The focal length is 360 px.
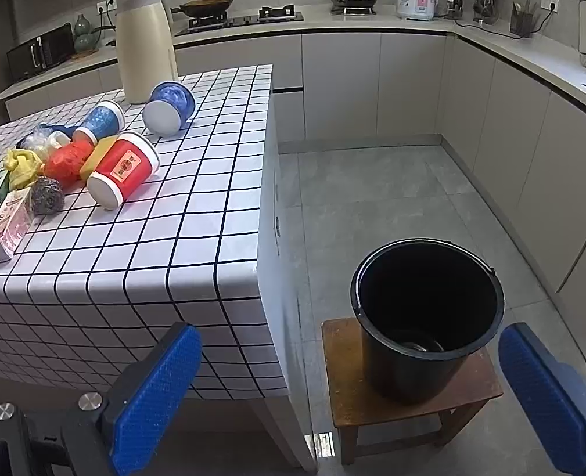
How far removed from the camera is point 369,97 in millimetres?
1915

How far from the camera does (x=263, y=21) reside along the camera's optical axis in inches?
67.26

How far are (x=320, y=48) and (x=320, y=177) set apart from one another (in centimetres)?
71.8

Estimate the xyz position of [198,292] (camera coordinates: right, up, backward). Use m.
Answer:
(-0.083, -0.048, -0.302)

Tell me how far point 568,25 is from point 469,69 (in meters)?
0.68

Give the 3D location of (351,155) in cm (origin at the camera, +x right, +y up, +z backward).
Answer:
(34.8, 50.1, -210.4)

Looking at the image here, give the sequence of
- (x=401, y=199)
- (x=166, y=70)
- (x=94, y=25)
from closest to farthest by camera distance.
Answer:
(x=166, y=70) → (x=401, y=199) → (x=94, y=25)

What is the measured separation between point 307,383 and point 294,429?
20.49 inches

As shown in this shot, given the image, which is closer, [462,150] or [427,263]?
[427,263]

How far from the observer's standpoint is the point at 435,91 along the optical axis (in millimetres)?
1871

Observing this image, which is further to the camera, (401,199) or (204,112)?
(401,199)

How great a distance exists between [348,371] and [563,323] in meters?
1.02

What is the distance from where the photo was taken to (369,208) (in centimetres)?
171.7

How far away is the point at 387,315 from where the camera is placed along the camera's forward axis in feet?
2.18

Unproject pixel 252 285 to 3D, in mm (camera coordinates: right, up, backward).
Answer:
(-35, -40, -299)

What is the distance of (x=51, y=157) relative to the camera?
1.372ft

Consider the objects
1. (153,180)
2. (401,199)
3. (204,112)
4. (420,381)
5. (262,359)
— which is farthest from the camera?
(401,199)

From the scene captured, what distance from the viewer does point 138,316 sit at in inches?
12.65

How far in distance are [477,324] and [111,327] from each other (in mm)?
546

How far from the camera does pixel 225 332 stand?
13.40 inches

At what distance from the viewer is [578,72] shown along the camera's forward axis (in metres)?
0.99

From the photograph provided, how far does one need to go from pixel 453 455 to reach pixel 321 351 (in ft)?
1.85

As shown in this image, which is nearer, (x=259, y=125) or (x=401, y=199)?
(x=259, y=125)
